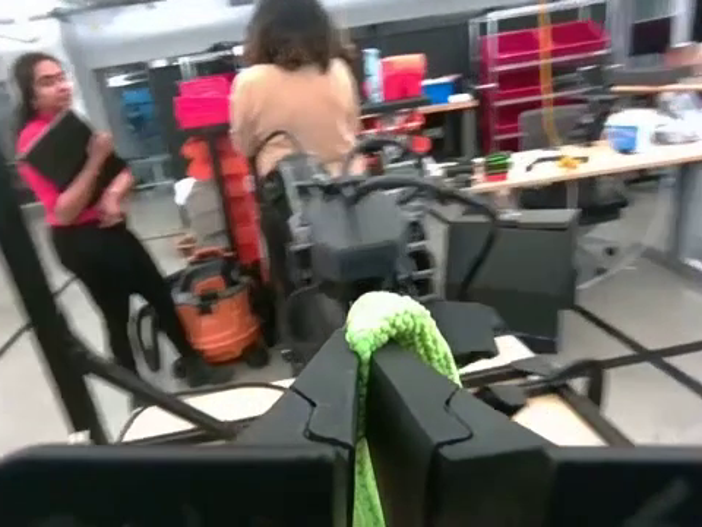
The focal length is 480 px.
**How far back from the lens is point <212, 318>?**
It's about 2.27 meters away.

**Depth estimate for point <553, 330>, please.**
It's roughly 2.11 meters from the lens.

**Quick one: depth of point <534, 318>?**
About 2.11 meters from the camera.

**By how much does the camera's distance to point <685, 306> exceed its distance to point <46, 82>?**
Point <685, 306> sits 0.96 meters further back.

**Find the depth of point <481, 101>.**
Roughly 4.67 meters.

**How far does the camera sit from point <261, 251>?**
It's 2.66 meters away.

